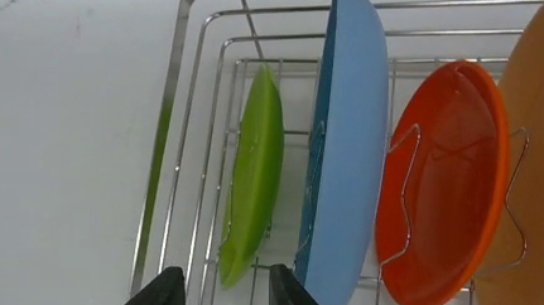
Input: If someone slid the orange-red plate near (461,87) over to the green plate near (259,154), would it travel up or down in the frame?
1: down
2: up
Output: 1
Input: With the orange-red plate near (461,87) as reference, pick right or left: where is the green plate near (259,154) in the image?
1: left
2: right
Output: 1
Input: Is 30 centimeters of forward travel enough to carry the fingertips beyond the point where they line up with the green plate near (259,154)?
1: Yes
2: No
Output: 1
